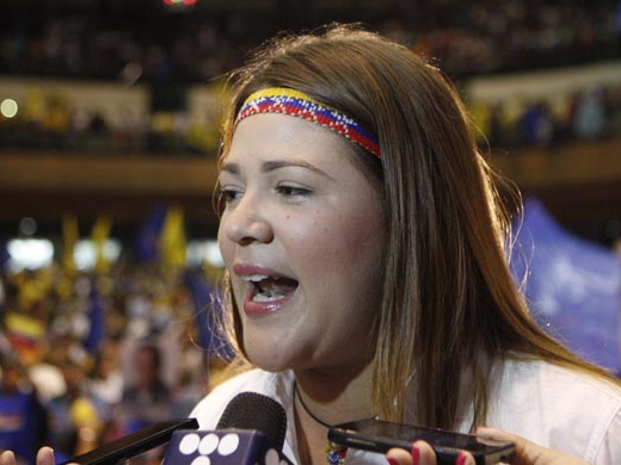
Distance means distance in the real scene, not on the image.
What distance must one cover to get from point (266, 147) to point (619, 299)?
12.7ft

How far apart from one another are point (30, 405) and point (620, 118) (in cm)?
1235

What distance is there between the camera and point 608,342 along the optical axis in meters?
4.51

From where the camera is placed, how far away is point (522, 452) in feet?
3.65

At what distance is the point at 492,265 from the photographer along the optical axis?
5.05 ft

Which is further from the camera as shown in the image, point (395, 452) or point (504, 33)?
point (504, 33)

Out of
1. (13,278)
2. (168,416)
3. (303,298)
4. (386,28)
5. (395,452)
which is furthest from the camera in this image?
(386,28)

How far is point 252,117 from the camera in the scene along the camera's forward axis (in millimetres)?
1525

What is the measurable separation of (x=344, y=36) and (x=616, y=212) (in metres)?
16.0

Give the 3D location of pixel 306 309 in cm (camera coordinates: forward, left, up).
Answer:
(140, 1, -12)

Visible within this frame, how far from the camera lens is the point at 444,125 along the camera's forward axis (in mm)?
1508

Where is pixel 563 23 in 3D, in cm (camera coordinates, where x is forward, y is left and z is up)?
(2076, -561, 466)

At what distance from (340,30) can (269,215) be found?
517 mm

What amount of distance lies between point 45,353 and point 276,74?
612 centimetres

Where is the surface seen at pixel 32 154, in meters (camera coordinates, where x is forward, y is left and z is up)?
(19.74, 5.89, 1.66)

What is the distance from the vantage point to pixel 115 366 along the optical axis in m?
7.31

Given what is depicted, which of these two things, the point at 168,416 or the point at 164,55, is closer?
the point at 168,416

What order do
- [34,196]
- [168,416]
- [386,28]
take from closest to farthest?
[168,416]
[34,196]
[386,28]

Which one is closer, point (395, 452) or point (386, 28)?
point (395, 452)

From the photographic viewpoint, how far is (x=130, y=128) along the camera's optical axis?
828 inches

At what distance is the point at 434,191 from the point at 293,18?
68.4 feet

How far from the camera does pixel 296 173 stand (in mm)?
1413

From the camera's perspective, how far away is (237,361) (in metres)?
1.98
